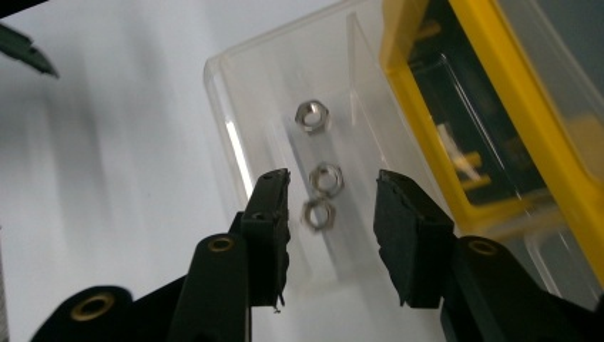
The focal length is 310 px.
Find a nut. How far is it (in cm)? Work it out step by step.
Position in the image: (311, 109)
Endpoints: (300, 105), (323, 127)
Size in the image = √((323 - 300)² + (127 - 105)²) = 32 px
True size ≈ 2.1 cm
Depth = focal length · true size / size in the image = 310 · 2.1 / 32 = 20.3 cm
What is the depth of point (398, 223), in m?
0.09
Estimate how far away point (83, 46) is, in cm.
28.8
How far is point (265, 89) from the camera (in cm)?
20.4
